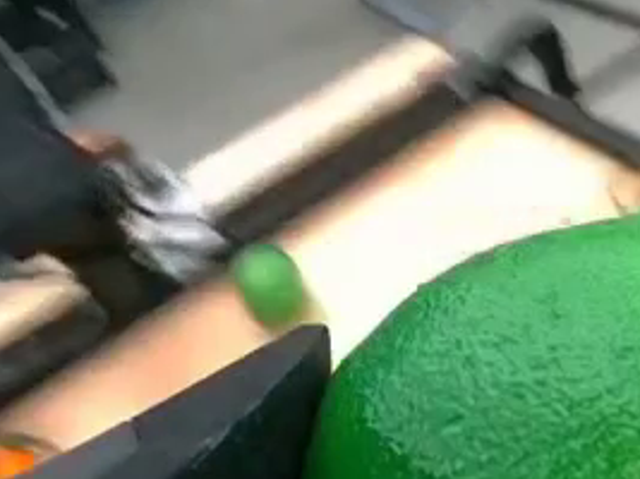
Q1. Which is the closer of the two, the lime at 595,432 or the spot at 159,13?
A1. lime at 595,432

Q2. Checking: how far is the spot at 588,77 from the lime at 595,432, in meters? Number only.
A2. 2.283

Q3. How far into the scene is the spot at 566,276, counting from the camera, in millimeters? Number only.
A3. 83

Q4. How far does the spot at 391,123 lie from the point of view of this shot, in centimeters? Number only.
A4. 72.4

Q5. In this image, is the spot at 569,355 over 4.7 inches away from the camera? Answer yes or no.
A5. no

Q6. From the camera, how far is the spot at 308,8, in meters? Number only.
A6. 3.323

